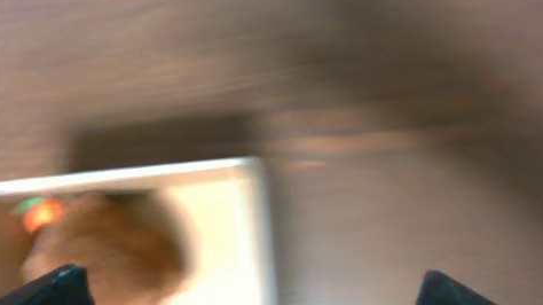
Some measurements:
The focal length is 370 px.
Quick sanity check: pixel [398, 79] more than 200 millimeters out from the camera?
yes
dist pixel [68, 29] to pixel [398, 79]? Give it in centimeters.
They're about 30.8 centimeters apart.
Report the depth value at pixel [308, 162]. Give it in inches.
It's roughly 12.3 inches from the lens.
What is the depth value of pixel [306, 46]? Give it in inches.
Around 13.0 inches.
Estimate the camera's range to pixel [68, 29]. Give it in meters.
I'd estimate 0.348 meters.
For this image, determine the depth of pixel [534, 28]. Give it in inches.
12.6 inches, roughly.
